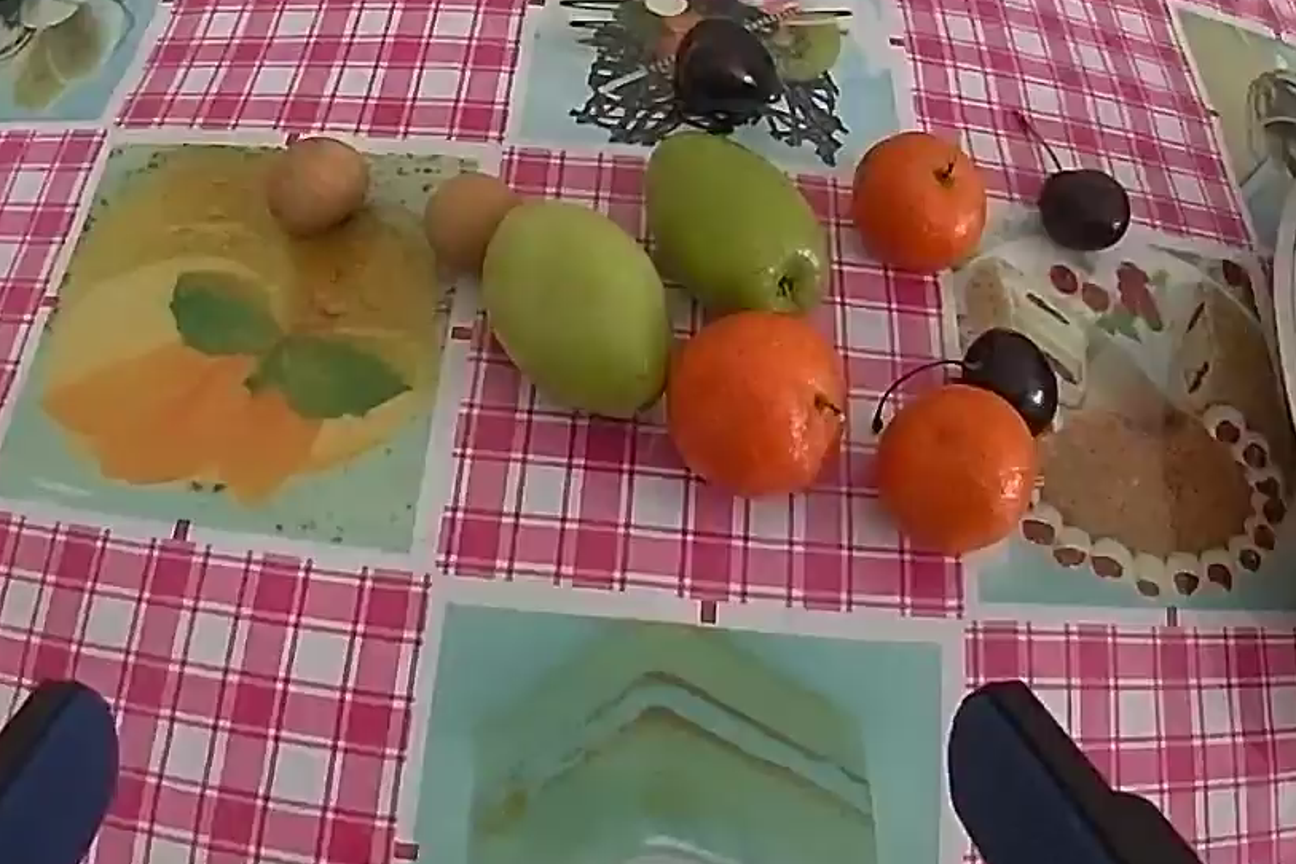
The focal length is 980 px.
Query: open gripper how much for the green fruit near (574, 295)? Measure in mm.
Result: Approximately 40 millimeters.
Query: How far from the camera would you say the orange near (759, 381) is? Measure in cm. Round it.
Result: That's 20 centimeters.
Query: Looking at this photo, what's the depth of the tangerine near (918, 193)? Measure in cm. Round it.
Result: Roughly 23 centimeters.
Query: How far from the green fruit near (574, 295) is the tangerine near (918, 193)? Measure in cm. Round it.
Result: I get 9 centimeters.
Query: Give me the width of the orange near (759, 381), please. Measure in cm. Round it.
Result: Close to 4 centimeters.
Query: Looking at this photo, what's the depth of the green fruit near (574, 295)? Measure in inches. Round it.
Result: Estimated at 8 inches.
